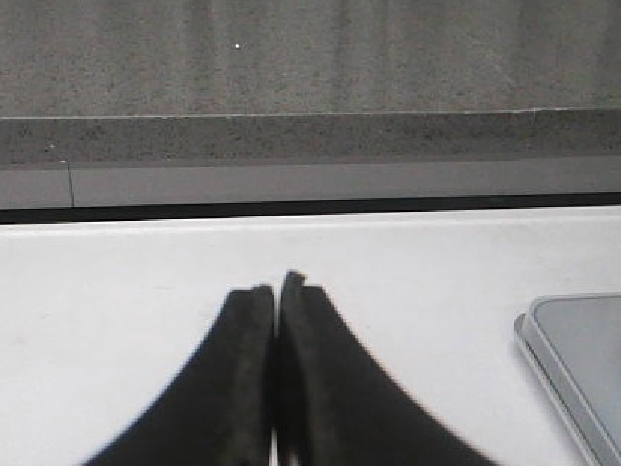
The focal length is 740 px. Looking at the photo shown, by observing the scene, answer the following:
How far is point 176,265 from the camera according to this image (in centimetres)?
55.7

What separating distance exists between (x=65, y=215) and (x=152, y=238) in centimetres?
7.9

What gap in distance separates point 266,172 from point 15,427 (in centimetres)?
27.1

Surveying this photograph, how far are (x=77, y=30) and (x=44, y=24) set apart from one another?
1.50 inches

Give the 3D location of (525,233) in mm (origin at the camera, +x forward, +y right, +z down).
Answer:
(618, 176, 0)

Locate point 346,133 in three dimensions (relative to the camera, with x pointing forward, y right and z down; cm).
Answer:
(58.0, 2.9, -7.9)

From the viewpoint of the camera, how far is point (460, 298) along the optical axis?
1.788ft

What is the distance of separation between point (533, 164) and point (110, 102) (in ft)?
1.162

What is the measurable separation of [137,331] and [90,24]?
0.371 metres

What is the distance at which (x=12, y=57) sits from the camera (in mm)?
635

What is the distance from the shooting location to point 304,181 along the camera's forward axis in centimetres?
61.1

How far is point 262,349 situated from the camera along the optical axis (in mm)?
103

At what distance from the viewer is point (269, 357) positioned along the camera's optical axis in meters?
0.106

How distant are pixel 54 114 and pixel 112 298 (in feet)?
0.483

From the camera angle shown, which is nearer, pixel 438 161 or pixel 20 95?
pixel 20 95

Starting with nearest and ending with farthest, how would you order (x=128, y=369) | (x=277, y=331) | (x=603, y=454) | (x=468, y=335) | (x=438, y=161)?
(x=277, y=331)
(x=603, y=454)
(x=128, y=369)
(x=468, y=335)
(x=438, y=161)

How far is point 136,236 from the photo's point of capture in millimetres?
585

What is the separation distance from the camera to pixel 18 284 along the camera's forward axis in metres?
0.528

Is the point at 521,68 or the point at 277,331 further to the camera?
the point at 521,68

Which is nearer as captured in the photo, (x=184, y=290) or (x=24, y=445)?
(x=24, y=445)

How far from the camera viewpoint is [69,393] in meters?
0.449

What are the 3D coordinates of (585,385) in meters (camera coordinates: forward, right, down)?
(0.430, 0.152, 0.084)

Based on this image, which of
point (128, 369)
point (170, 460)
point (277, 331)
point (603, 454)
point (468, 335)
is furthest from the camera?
point (468, 335)
